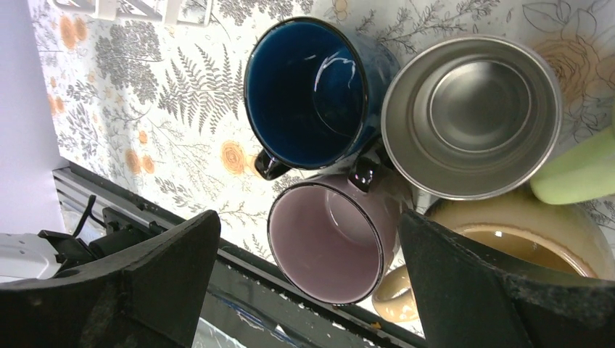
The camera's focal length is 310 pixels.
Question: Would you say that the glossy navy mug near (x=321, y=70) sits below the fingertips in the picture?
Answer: No.

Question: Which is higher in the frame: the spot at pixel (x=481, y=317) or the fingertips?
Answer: The fingertips.

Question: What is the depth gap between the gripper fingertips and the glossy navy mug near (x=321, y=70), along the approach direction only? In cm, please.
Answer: 15.1cm.

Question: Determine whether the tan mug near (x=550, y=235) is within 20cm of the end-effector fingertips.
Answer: Yes.

